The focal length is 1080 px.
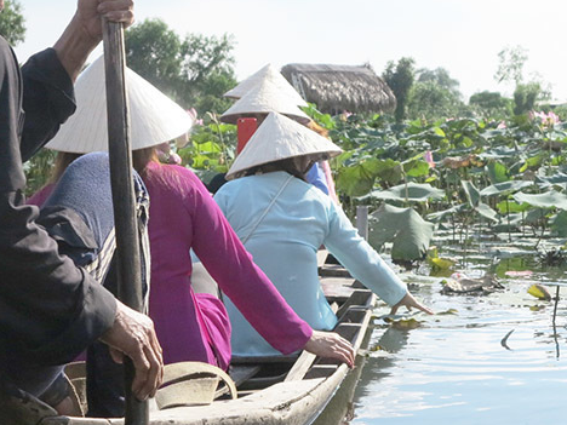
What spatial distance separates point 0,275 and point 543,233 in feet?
25.7

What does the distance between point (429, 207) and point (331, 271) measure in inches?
164

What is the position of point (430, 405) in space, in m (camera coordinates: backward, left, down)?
(-4.04, -0.55, 0.71)

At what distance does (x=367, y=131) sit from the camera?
15.8m

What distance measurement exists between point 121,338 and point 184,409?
76cm

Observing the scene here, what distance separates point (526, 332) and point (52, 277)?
150 inches

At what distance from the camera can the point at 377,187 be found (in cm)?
915

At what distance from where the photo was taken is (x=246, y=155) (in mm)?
4156

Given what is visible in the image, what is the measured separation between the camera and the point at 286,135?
13.6 feet

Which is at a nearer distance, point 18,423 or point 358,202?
point 18,423

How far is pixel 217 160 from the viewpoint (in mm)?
10640

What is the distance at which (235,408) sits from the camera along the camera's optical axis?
9.54ft

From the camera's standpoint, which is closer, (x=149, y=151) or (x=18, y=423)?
(x=18, y=423)

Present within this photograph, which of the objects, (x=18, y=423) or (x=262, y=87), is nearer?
(x=18, y=423)

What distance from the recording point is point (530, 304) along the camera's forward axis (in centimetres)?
605

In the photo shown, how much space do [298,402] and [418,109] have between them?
105ft

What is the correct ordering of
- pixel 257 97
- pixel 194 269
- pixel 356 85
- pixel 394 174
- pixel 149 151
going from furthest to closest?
pixel 356 85 > pixel 394 174 > pixel 257 97 > pixel 194 269 > pixel 149 151

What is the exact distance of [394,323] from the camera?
5.73 m

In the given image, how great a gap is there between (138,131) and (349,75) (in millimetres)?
24747

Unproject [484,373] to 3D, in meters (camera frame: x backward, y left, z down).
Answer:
(-4.50, -0.83, 0.67)

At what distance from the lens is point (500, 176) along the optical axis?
8806 mm

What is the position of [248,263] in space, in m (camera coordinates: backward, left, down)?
(-3.13, 0.10, 0.15)

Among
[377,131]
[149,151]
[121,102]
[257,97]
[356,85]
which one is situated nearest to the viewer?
[121,102]
